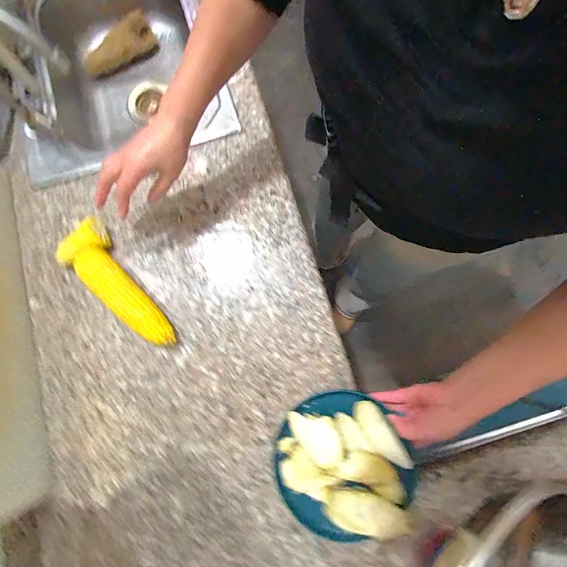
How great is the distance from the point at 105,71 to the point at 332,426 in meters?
0.902

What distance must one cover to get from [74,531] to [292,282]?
505mm

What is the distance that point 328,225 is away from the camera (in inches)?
43.93

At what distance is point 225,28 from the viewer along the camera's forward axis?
0.397m

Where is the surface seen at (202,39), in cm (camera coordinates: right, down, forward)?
(-9.9, -29.7, 39.9)

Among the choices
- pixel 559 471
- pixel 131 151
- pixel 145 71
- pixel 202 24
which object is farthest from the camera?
pixel 145 71

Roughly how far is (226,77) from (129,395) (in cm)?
49.9

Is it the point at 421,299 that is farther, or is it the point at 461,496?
the point at 421,299

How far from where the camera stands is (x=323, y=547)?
0.482m

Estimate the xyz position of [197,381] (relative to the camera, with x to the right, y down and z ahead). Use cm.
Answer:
(-14.1, 16.1, 53.3)

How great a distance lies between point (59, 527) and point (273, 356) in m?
0.414

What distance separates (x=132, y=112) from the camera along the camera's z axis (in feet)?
2.544

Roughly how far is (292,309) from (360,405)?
183 mm

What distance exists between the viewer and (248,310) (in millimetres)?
557

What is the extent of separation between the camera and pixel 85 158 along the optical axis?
1.964 ft

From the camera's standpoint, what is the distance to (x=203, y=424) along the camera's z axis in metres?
0.524

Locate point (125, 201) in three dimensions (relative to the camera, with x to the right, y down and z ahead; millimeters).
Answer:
(-220, -115, 456)

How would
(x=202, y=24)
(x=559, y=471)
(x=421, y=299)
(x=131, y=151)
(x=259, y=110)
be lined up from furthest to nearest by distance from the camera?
(x=421, y=299)
(x=259, y=110)
(x=559, y=471)
(x=131, y=151)
(x=202, y=24)

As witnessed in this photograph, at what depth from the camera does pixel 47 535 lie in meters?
0.495

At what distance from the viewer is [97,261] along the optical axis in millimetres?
524

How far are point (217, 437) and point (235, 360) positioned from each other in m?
0.120

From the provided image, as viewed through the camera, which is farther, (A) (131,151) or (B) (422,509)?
(B) (422,509)
